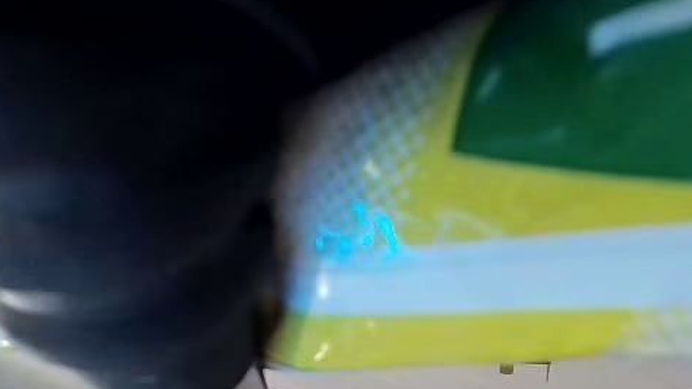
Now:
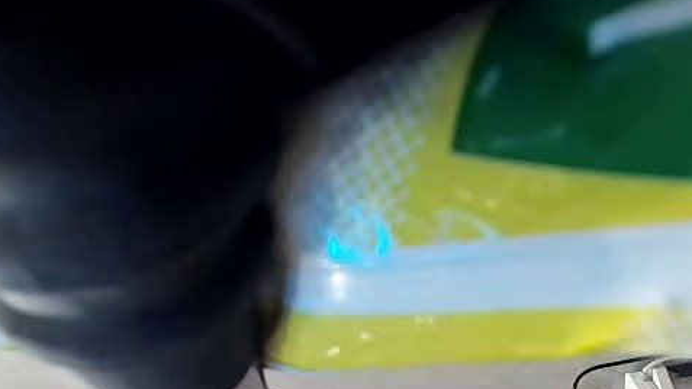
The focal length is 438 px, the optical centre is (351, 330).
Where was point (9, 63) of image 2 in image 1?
on the gripper
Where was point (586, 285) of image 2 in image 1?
moved
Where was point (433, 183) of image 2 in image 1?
moved
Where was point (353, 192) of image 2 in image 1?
moved
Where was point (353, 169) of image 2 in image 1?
moved
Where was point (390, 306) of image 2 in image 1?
moved
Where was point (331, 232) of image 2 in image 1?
moved
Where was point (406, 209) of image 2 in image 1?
moved
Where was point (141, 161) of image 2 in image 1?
on the gripper
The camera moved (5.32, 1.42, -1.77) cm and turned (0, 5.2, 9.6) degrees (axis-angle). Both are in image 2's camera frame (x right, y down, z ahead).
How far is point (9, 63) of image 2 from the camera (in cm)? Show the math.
In image 1: it moves with the camera, so can't triangulate
Depth ≈ 3.7 cm
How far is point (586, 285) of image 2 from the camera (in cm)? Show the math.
In image 1: it moved, so can't triangulate
Depth ≈ 6.3 cm
